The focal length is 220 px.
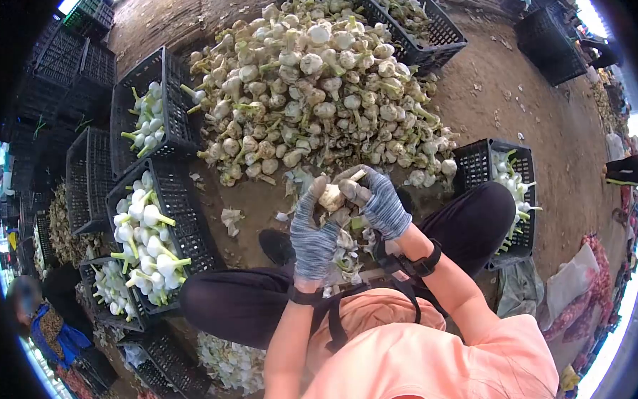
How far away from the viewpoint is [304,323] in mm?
325

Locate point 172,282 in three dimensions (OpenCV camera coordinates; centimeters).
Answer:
(-44.3, 24.3, 51.4)

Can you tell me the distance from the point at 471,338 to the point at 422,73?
3.345ft

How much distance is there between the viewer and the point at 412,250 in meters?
0.31

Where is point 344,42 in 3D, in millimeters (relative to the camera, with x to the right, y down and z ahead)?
(63, -417, 468)

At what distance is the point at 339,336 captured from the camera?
0.36 metres

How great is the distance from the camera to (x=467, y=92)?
0.81 meters

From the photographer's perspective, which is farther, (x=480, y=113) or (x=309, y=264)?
(x=480, y=113)

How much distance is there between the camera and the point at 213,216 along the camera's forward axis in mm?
748

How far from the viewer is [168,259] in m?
0.48

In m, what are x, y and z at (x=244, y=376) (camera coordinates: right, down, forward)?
(-0.320, 0.722, 0.641)

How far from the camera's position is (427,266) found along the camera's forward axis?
0.994 ft

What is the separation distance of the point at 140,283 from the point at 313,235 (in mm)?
648

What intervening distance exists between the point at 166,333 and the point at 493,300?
5.354 ft

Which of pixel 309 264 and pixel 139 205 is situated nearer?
pixel 309 264

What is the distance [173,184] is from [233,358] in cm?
69.9

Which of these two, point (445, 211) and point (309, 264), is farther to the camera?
point (445, 211)

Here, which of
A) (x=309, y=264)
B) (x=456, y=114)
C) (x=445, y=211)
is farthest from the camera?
(x=456, y=114)

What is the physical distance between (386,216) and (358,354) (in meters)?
0.20

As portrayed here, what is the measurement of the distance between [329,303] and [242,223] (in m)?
0.45

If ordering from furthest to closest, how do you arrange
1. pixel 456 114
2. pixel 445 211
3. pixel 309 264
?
1. pixel 456 114
2. pixel 445 211
3. pixel 309 264

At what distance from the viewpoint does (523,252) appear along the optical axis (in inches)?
24.44

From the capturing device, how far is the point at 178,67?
63.9 centimetres
